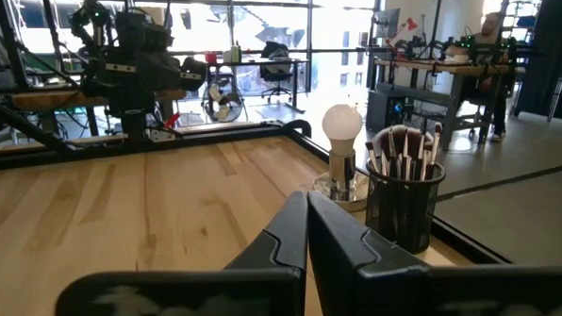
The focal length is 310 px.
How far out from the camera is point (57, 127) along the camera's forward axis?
5.069ft

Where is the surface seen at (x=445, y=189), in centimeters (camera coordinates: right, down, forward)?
(127.5, 24.0, 236.3)

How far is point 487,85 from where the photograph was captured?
332.2cm

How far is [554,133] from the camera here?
12.129 feet

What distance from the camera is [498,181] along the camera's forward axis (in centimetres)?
244.9

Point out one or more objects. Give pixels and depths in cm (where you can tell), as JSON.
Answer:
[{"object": "black mesh cup", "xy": [404, 213]}, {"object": "makeup brushes", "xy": [403, 144], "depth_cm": 38.6}]

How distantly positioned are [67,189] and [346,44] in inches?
194.27

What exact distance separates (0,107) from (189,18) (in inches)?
165.50

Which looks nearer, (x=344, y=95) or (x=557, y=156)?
(x=557, y=156)

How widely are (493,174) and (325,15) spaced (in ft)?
10.846

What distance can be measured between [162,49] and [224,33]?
4.249m

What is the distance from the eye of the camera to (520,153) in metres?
3.067

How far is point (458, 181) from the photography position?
2469 millimetres

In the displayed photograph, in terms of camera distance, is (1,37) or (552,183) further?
(552,183)

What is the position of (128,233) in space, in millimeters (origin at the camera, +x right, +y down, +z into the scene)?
(-204, 101, 410)

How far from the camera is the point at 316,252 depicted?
0.296 ft

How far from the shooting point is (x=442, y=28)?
3780mm

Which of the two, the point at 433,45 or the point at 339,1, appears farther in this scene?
the point at 339,1
